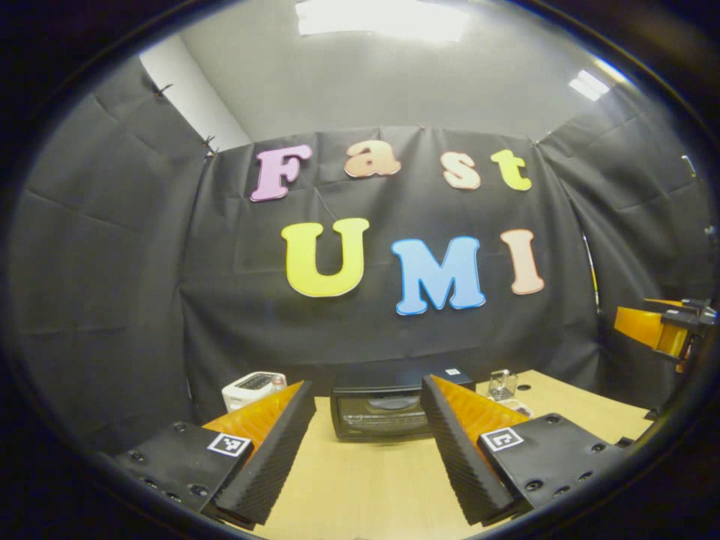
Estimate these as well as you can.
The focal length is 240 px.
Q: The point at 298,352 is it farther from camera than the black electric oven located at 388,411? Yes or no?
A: yes
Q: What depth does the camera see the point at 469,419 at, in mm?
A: approximately 84 millimetres
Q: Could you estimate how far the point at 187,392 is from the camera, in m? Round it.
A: approximately 0.69 metres
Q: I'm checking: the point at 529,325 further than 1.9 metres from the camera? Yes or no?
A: no
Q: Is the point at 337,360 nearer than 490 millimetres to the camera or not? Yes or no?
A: no
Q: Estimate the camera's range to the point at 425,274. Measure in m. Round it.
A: approximately 0.94 metres
